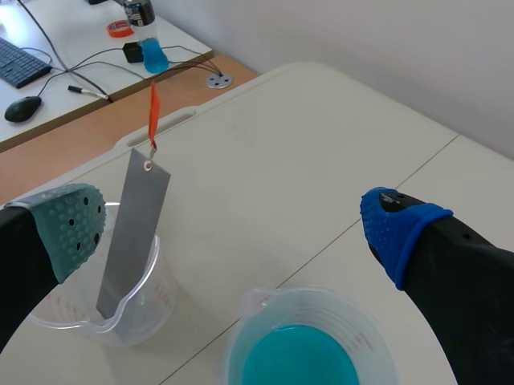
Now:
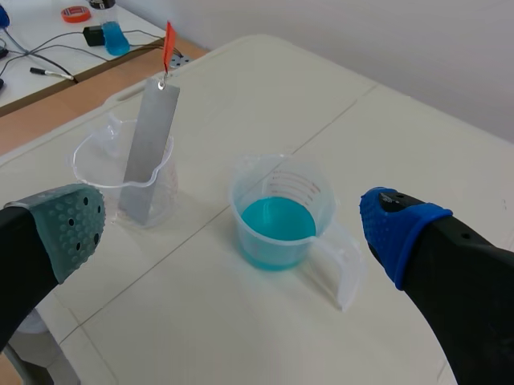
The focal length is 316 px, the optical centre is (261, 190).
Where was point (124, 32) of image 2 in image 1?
[164, 48]
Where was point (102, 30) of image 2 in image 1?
[141, 47]
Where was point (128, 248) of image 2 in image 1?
[100, 371]
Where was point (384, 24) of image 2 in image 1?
[468, 50]
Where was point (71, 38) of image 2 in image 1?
[111, 54]
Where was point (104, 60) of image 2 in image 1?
[142, 78]
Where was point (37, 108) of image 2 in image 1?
[69, 130]
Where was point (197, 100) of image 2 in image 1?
[220, 149]
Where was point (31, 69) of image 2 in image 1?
[69, 87]
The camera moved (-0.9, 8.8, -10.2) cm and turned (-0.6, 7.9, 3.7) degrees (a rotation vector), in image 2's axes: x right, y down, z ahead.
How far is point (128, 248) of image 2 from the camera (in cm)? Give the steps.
Same point in image 1: (100, 371)
Lens distortion: small
With the camera's turn undone = (100, 371) rotated by (0.6, -7.9, -3.7) degrees = (55, 394)
Parallax in y = 394 - 248 = 146 px
Pixels from centre = 394 - 190 = 204 px
Depth = (focal length · move down - pixels from centre · move ahead) / parallax = (316 · 8.8 - 204 · (-10.2)) / 146 = (2780.8 - (-2080.8)) / 146 = 4861.6 / 146 = 33.3 cm
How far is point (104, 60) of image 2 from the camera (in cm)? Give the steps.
Same point in image 1: (142, 78)
Lens distortion: small
With the camera's turn undone = (142, 78) rotated by (0.6, -7.9, -3.7) degrees = (81, 77)
Parallax in x = 81 - 104 = -23 px
Pixels from centre = 81 - 261 = -180 px
Depth = (focal length · move right - pixels from centre · move ahead) / parallax = (316 · (-0.9) - (-180) · (-10.2)) / (-23) = (-284.4 - 1836) / (-23) = -2120.4 / (-23) = 92.2 cm
